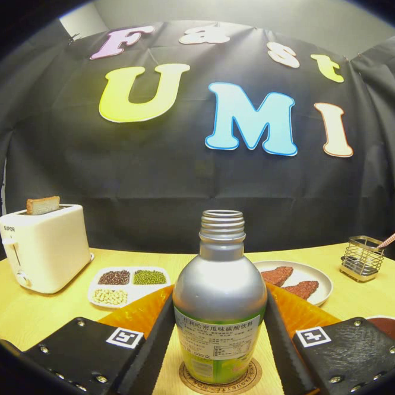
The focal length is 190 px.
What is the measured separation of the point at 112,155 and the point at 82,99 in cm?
29.9

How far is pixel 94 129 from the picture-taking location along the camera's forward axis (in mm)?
520

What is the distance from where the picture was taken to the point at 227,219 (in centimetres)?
10.8

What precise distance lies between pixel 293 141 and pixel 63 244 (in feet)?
2.371

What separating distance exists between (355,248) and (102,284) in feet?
1.900

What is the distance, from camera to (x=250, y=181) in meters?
0.572

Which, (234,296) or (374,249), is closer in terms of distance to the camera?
(234,296)

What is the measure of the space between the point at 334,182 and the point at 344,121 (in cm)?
35.9

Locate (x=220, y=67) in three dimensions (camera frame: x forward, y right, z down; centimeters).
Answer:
(56.8, 6.3, -56.6)

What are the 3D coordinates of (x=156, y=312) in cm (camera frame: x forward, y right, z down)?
(9.7, -2.7, 7.9)

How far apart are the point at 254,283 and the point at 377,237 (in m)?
0.953

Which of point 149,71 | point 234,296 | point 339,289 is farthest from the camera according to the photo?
point 149,71

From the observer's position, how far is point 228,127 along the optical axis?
0.563 metres

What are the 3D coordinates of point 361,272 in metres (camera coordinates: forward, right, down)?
(0.269, 0.339, 0.176)

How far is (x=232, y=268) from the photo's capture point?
0.103 metres

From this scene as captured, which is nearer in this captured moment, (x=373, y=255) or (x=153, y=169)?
(x=373, y=255)

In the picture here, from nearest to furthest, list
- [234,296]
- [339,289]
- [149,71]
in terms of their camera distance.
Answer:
[234,296]
[339,289]
[149,71]

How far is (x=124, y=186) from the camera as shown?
539 millimetres

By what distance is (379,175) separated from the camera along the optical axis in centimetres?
59.9

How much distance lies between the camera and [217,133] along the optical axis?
1.835ft

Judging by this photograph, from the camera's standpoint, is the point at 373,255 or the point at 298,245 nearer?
the point at 373,255

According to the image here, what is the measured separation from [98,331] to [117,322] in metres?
0.019

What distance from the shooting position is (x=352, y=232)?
0.620m
